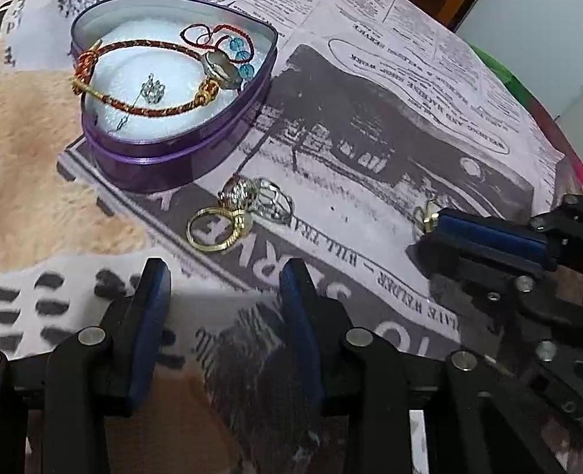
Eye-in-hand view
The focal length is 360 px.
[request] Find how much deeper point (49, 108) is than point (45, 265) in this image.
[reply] 1.3 inches
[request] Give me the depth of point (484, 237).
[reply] 5.2 inches
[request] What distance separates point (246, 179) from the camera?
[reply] 6.0 inches
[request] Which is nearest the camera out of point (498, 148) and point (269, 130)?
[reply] point (269, 130)
